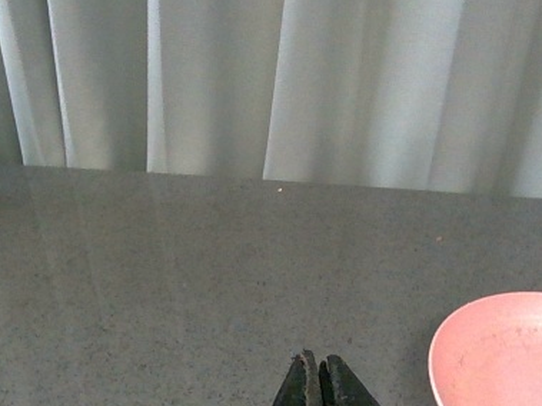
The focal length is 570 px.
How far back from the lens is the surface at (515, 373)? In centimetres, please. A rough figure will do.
43 centimeters
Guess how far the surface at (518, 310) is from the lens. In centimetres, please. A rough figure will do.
48 centimeters
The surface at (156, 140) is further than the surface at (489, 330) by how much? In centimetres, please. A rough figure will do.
27 centimeters
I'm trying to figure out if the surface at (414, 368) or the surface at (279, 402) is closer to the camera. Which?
The surface at (279, 402)
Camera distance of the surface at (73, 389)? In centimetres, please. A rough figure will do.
41 centimeters
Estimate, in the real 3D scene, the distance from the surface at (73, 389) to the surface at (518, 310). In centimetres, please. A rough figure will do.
37 centimeters
